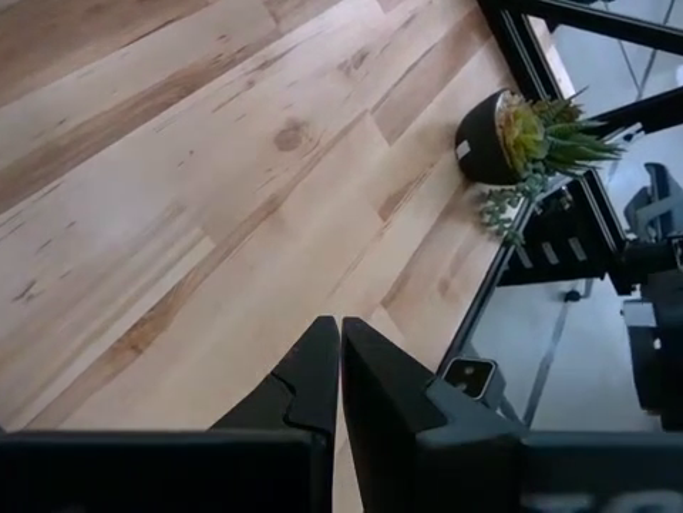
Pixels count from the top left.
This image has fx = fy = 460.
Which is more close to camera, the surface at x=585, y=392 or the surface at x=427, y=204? The surface at x=427, y=204.
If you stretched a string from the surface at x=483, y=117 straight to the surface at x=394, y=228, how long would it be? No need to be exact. 16 centimetres.
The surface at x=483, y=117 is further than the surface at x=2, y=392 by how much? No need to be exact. 27 centimetres.
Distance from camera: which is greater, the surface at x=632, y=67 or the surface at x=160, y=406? The surface at x=632, y=67.
